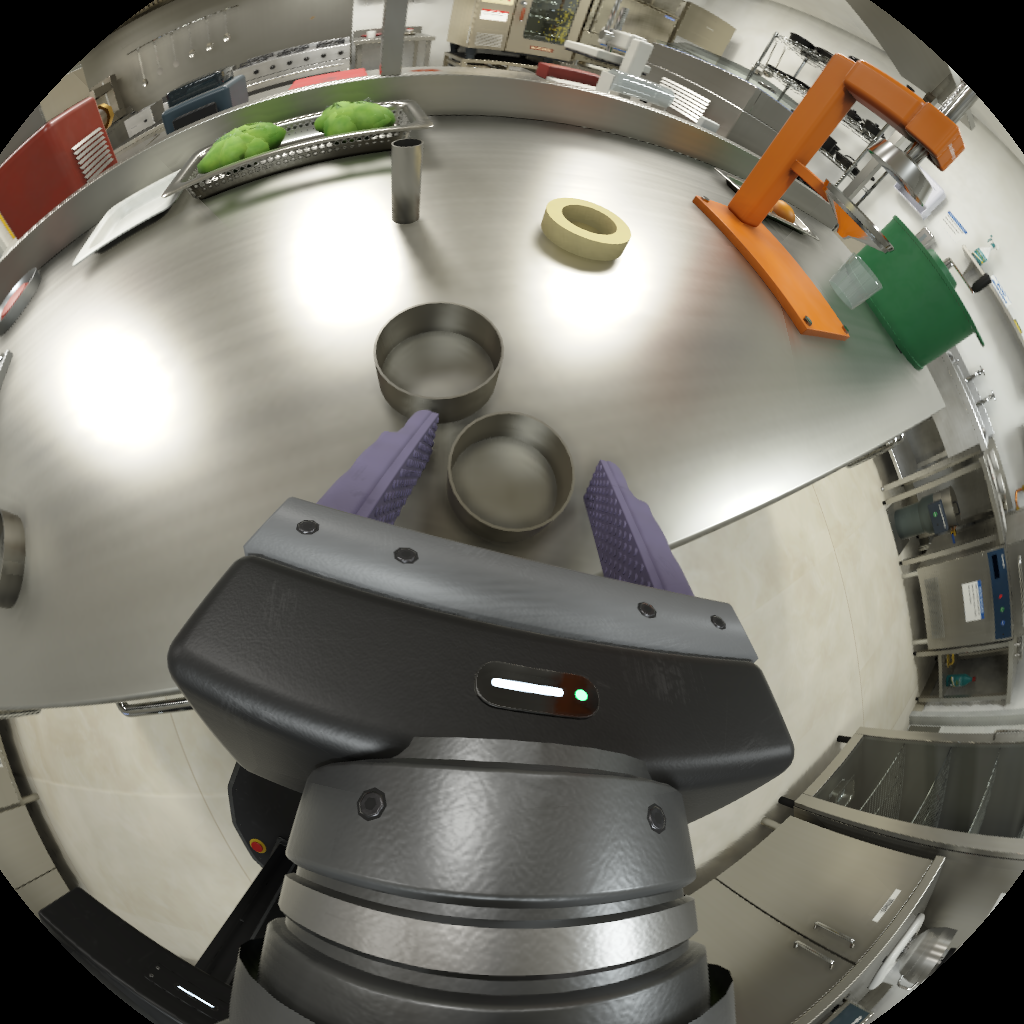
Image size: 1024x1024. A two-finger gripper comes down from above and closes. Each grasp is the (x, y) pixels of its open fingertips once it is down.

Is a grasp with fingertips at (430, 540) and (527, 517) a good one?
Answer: No

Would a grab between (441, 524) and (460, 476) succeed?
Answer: No

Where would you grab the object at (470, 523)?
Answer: [[473, 556], [495, 507]]

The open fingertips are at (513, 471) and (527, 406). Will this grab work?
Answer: Yes

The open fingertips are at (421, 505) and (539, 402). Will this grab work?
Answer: No

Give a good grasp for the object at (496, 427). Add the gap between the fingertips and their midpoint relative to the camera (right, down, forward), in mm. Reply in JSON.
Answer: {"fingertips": [[431, 460], [579, 495]], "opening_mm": 79, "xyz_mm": [-2, -17, 191]}

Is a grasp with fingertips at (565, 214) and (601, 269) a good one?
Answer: No

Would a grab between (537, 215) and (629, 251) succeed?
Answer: Yes

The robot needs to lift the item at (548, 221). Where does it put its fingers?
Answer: [[537, 215], [629, 251]]

